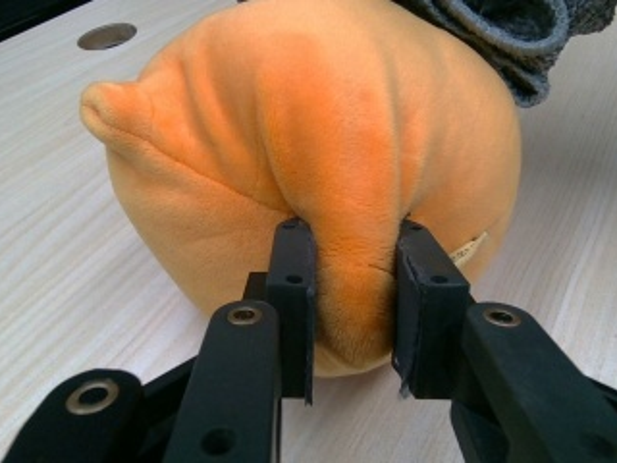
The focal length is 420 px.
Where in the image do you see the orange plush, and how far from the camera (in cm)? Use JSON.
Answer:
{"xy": [319, 145], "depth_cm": 9.0}

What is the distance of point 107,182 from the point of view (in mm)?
230

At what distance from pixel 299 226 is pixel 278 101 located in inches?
1.35

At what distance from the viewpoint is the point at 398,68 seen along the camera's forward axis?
0.362ft

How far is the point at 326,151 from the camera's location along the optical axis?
8.9cm

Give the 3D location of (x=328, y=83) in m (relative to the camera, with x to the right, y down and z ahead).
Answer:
(0.005, -0.036, 0.103)

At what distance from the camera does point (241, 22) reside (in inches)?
3.73

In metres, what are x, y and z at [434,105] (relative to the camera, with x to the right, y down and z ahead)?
(0.035, -0.035, 0.115)

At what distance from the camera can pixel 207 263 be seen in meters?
0.119

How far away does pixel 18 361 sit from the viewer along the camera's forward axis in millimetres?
164

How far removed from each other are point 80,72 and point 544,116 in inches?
12.82

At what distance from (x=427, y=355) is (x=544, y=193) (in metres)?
0.160

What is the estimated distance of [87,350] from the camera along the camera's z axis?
165 mm

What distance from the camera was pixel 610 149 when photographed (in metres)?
0.219

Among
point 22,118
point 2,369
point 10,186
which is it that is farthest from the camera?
point 22,118

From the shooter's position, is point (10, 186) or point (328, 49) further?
point (10, 186)

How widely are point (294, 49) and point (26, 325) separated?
0.160 meters

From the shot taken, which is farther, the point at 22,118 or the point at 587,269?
the point at 22,118
